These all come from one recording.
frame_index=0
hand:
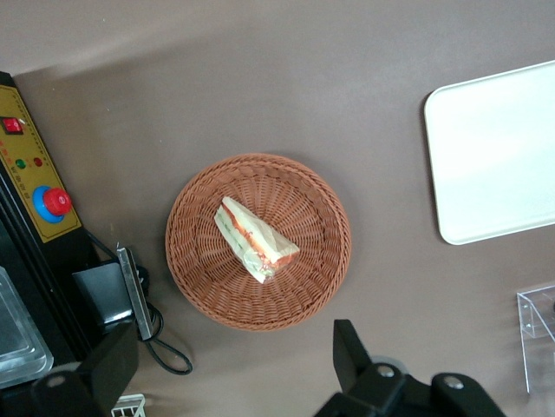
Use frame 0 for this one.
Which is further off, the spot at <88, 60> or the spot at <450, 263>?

spot at <450, 263>

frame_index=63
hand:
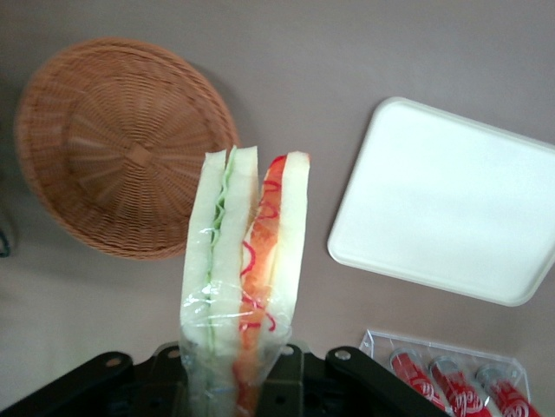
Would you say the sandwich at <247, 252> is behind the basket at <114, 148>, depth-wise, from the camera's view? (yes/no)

no

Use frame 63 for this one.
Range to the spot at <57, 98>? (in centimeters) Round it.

43

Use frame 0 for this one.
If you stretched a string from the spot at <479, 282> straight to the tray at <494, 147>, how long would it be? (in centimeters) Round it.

24

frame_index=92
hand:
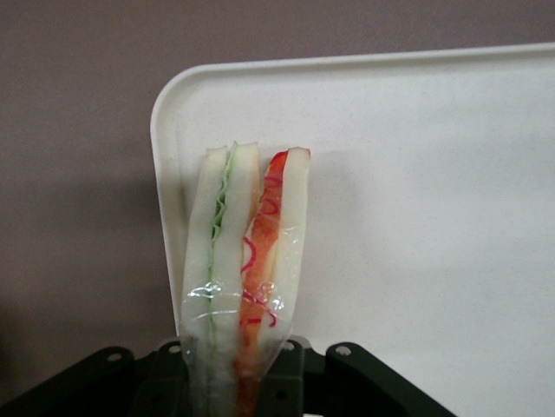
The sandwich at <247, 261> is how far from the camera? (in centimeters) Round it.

12

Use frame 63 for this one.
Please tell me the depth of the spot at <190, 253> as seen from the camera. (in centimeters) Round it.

12

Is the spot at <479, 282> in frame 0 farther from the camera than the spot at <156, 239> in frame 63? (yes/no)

yes

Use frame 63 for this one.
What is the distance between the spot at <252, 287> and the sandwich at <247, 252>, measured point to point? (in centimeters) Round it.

1

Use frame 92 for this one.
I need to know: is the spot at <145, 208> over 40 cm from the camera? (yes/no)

no

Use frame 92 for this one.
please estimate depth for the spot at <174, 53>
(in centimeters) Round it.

19

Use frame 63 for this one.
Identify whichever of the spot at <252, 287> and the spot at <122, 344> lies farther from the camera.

spot at <122, 344>

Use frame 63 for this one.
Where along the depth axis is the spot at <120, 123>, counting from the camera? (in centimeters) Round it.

47

